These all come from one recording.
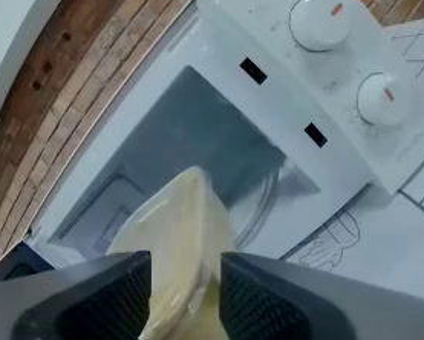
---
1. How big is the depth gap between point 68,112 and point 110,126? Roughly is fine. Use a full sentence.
Behind point 110,126, at a greater camera distance, sits point 68,112, by 437 millimeters.
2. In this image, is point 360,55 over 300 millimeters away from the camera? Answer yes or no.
No.
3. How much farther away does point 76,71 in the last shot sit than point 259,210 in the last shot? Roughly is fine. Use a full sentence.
From the viewpoint, point 76,71 in the last shot is farther than point 259,210 in the last shot by approximately 302 millimeters.
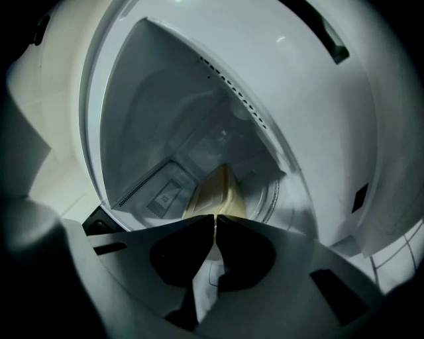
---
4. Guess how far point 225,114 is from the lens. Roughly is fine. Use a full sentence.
From the look of it, point 225,114 is 251 millimeters from the camera.
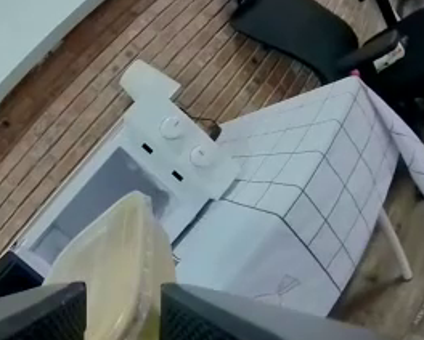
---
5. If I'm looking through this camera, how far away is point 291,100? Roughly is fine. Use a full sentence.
The distance from the camera to point 291,100 comes out to 588 millimeters.
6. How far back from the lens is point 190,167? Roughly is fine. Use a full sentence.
The distance between the lens and point 190,167 is 453 millimeters.
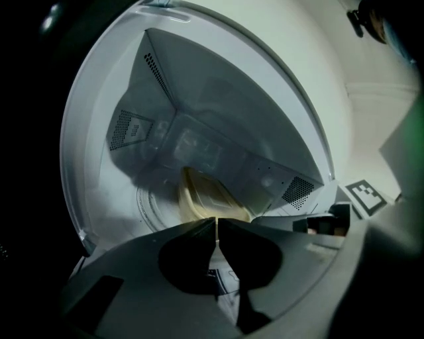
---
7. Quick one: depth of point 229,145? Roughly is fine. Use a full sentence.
In this image, the depth of point 229,145 is roughly 334 millimeters.
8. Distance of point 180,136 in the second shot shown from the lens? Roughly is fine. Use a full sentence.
Point 180,136 in the second shot shown is at a depth of 268 millimeters.
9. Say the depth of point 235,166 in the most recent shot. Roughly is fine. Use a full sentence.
Along the camera's viewing axis, point 235,166 in the most recent shot is 359 millimeters out.
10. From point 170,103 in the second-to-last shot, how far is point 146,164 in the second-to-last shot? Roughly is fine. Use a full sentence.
The segment joining point 170,103 in the second-to-last shot and point 146,164 in the second-to-last shot has a length of 123 millimeters.
